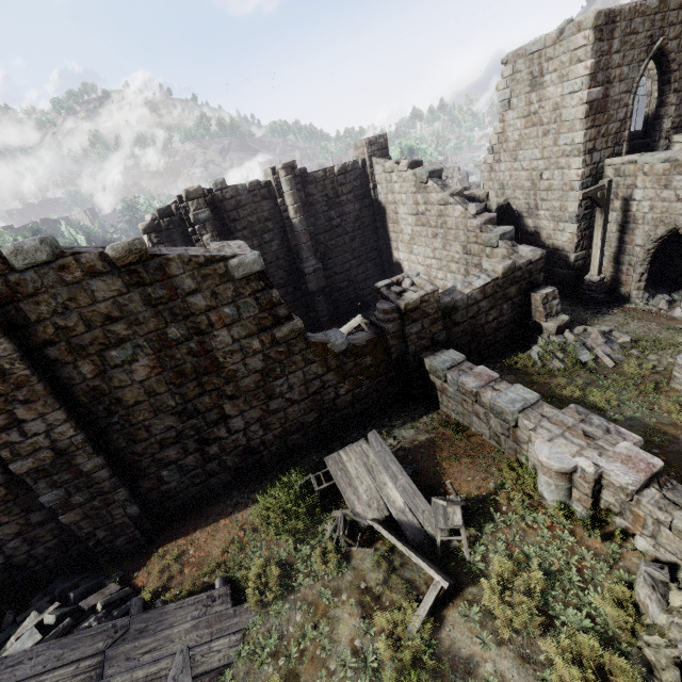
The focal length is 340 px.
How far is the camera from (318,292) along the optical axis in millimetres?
18234

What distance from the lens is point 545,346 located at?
1155 cm

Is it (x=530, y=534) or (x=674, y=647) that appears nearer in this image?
(x=674, y=647)

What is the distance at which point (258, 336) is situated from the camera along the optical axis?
27.6ft

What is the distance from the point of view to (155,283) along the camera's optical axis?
23.2ft

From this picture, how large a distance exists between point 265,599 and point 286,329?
560cm

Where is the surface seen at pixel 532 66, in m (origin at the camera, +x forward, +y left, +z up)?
(13.44, -7.54, 10.81)

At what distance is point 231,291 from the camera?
7785mm

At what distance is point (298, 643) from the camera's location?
5801mm

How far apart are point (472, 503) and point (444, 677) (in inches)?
118

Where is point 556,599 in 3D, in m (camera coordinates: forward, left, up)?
(5.43, -3.44, -4.12)

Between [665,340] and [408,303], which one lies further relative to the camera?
[665,340]

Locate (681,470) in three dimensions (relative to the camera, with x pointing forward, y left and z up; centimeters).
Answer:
(679, -678, -258)

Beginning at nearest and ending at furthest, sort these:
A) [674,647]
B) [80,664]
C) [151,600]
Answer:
[674,647] → [80,664] → [151,600]

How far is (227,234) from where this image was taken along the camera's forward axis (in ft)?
52.4

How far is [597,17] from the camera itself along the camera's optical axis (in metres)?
10.9

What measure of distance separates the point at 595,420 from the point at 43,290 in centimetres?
1080

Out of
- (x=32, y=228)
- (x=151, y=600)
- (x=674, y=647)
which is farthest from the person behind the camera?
(x=32, y=228)

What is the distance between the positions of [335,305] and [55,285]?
14092mm

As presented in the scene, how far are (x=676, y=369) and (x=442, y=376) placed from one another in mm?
5685

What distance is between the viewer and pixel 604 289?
1391 cm

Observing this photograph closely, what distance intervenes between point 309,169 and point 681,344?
78453 millimetres

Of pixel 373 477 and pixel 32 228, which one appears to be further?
pixel 32 228
